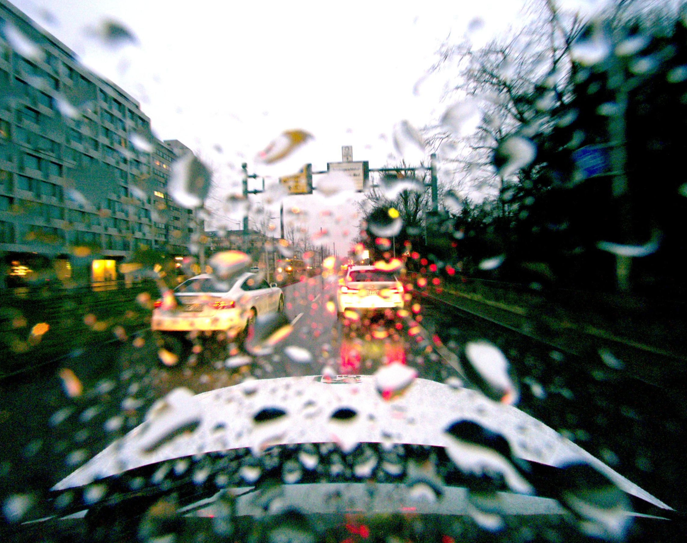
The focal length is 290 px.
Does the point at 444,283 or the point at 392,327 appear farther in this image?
the point at 444,283

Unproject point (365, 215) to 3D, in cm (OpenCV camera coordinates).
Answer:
(123, -319, 1672)

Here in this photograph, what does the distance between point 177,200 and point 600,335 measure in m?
13.4

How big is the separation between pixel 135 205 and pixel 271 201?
48.4m

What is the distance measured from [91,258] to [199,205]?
45.4 metres

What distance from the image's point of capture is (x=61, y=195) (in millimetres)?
37167

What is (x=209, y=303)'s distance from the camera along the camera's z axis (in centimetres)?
485

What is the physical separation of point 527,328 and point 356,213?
459 inches

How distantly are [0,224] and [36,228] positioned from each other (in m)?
3.33

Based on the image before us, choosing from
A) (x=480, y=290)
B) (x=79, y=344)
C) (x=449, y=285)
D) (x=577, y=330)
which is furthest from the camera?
(x=449, y=285)

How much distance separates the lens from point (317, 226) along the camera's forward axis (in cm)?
1691

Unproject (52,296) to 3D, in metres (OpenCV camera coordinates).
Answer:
(-17.00, 1.45, 16.52)

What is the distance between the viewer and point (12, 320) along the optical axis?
8.07 m

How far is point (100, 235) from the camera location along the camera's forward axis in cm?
4318

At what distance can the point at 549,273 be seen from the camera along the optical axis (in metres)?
10.3

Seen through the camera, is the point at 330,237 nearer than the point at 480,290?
No

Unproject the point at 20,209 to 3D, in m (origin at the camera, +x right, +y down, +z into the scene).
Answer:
(-37.33, -7.02, 32.27)

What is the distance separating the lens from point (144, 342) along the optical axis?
4640mm

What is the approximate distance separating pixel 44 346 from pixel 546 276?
13.5m

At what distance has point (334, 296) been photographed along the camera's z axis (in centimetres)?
722

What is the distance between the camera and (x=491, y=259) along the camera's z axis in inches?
504

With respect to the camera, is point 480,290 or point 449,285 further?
point 449,285

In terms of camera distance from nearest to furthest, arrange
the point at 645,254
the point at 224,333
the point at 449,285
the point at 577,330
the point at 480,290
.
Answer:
the point at 224,333 → the point at 577,330 → the point at 645,254 → the point at 480,290 → the point at 449,285
